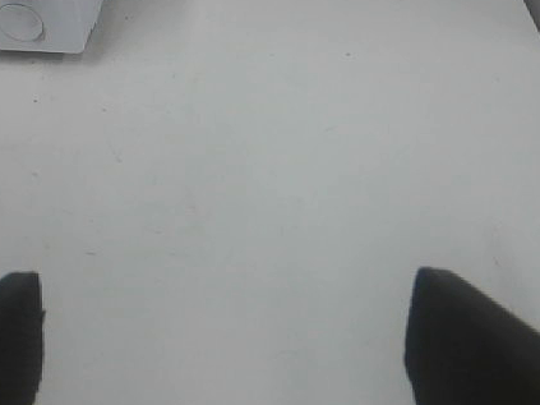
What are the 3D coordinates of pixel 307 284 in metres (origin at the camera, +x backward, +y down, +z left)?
(-0.407, 0.051, -0.023)

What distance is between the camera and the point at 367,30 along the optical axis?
575 mm

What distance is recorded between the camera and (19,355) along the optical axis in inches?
4.16

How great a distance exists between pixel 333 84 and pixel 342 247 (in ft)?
0.526

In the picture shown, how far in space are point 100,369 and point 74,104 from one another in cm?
22.2

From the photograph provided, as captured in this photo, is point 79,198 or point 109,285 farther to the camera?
point 79,198

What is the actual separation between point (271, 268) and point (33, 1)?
0.881 feet

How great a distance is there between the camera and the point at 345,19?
58.2cm

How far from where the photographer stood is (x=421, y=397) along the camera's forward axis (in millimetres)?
120

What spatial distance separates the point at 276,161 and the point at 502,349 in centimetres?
38.0

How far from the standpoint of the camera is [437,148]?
0.490m

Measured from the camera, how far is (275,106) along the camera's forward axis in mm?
504

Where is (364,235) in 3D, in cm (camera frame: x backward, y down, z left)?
(-43.4, 2.2, -6.3)

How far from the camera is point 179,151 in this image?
0.468 m

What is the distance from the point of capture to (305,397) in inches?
14.31

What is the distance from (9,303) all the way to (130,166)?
0.362 meters

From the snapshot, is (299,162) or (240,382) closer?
(240,382)

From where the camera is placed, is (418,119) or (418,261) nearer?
(418,261)

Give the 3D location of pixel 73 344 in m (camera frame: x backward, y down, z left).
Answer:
(-0.371, 0.082, 0.114)

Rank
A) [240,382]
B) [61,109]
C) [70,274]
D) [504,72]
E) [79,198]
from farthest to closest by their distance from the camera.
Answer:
[504,72]
[61,109]
[79,198]
[70,274]
[240,382]

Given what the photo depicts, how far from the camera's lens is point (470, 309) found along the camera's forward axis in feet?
0.339

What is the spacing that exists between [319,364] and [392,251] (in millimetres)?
96

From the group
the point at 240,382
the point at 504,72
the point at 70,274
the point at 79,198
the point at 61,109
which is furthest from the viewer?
the point at 504,72
